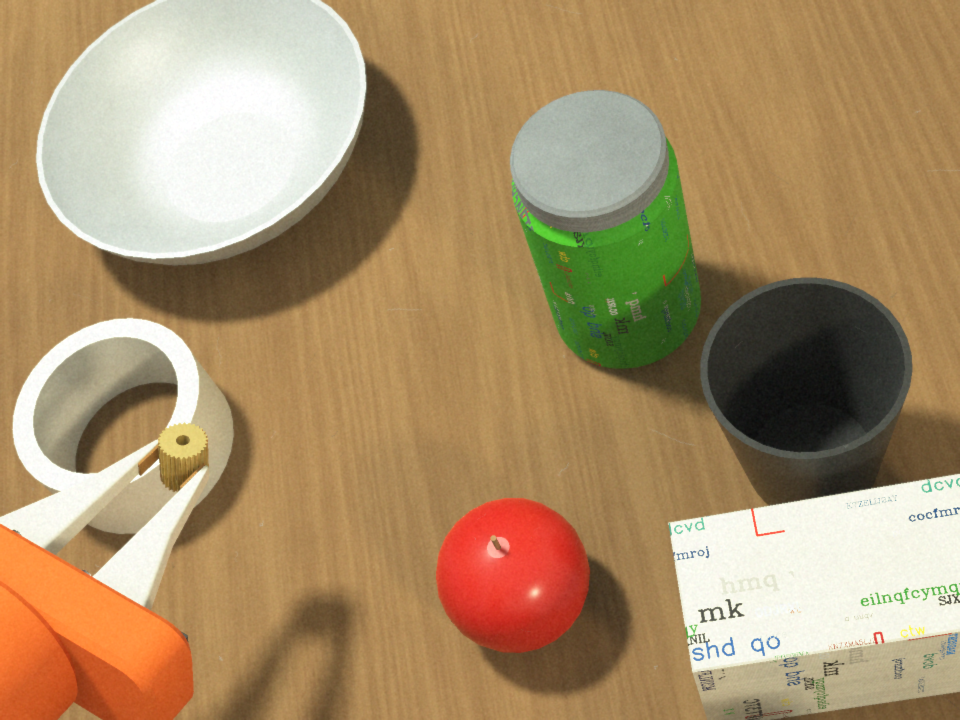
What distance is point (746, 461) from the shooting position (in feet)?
2.156

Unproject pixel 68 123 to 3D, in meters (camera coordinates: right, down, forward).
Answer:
(-0.231, -0.133, 0.869)

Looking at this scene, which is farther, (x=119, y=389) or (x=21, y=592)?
(x=119, y=389)

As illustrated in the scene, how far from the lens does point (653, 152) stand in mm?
654

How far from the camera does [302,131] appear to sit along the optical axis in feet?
2.869

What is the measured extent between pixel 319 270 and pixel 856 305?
303 millimetres

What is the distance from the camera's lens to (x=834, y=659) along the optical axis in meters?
0.599

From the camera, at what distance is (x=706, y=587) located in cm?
61.3

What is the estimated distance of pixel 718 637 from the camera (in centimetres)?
60.2

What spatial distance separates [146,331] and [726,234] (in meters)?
0.296

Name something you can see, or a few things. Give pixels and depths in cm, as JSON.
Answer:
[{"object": "gear", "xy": [181, 453], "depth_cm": 64.5}, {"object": "jar", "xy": [607, 227], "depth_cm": 65.5}]

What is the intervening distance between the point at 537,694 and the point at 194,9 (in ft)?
1.463

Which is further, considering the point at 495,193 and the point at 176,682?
the point at 495,193

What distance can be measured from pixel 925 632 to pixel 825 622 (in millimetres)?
37

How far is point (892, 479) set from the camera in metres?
0.701

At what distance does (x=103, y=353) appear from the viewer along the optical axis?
2.583 ft

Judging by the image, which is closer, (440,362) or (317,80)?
(440,362)

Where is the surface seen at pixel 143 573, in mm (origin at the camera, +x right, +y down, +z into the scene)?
(-132, 84, 606)
